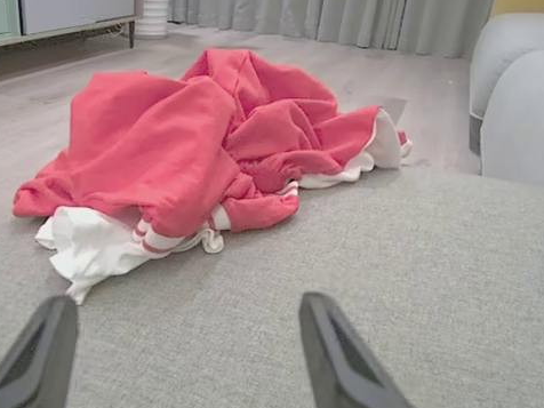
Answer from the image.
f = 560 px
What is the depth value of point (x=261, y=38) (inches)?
145.0 in
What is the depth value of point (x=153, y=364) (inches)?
9.7 in
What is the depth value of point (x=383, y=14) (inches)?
144.9 in
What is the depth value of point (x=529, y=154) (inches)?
36.3 in
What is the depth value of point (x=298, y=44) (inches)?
143.4 in
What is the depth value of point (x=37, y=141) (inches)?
62.2 in
